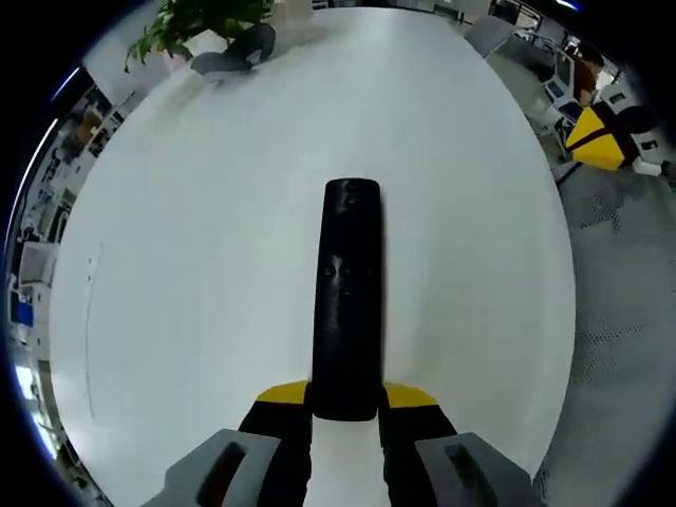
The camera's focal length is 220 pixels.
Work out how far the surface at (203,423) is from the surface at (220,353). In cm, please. Approximately 7.0 centimetres
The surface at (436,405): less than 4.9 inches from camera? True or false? True
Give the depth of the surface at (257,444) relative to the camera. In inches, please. Approximately 2.0 inches
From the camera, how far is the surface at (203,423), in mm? Approximately 121 millimetres
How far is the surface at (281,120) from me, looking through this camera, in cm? Approximately 19.1 centimetres
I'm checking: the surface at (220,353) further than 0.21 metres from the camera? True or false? False
